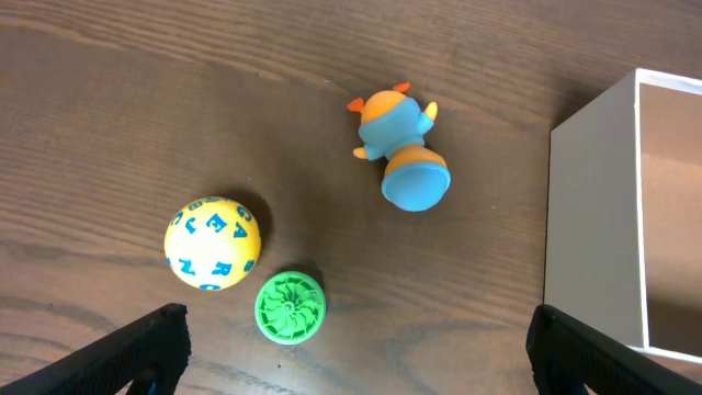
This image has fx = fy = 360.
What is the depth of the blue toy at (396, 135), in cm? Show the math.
Actual span ≈ 9.8 cm
Opposite edges: (388, 91), (410, 211)
Apparent span = √((410 − 388)² + (211 − 91)²) = 122 px
Depth = focal length × actual span / apparent span = 360 × 9.8 / 122 = 28.9 cm
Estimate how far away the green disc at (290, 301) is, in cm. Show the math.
Actual span ≈ 5.1 cm
Opposite edges: (290, 271), (290, 343)
Apparent span = 343 − 271 = 72 px
Depth = focal length × actual span / apparent span = 360 × 5.1 / 72 = 25.5 cm
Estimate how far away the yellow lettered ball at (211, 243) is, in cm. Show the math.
Actual span ≈ 6.2 cm
Opposite edges: (179, 276), (246, 209)
Apparent span = √((246 − 179)² + (276 − 209)²) = 95 px
Depth = focal length × actual span / apparent span = 360 × 6.2 / 95 = 23.5 cm
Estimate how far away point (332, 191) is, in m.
0.311
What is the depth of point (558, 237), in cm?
29.5
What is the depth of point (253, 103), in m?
0.328
